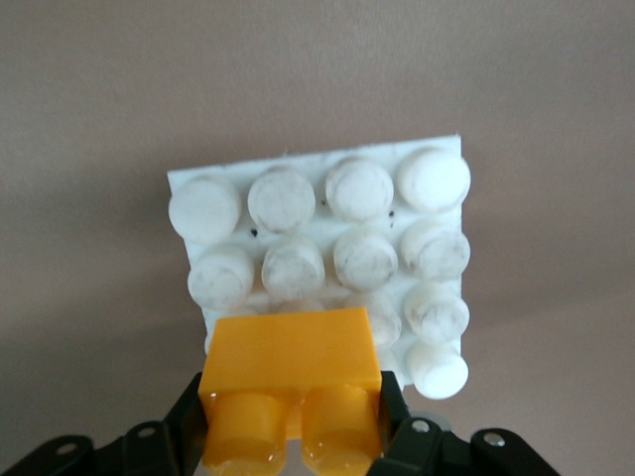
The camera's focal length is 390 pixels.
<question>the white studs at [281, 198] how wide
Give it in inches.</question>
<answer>1.0 inches</answer>
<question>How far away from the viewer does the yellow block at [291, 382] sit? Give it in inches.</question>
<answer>5.1 inches</answer>
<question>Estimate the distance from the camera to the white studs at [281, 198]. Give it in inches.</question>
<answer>5.7 inches</answer>
